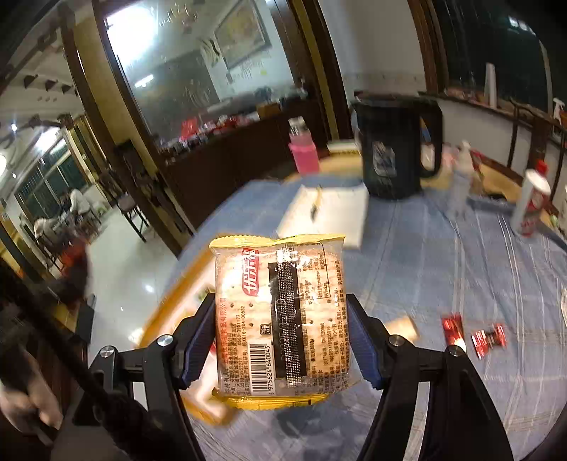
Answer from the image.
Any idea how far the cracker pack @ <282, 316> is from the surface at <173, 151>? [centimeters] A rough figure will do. 147 cm
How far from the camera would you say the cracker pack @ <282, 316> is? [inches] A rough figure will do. 4 in
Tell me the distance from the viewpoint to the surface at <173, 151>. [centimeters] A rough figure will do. 123 cm
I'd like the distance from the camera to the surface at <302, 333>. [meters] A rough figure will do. 0.10 m
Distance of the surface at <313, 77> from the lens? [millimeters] 1286 mm
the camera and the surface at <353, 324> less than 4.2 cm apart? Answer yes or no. no
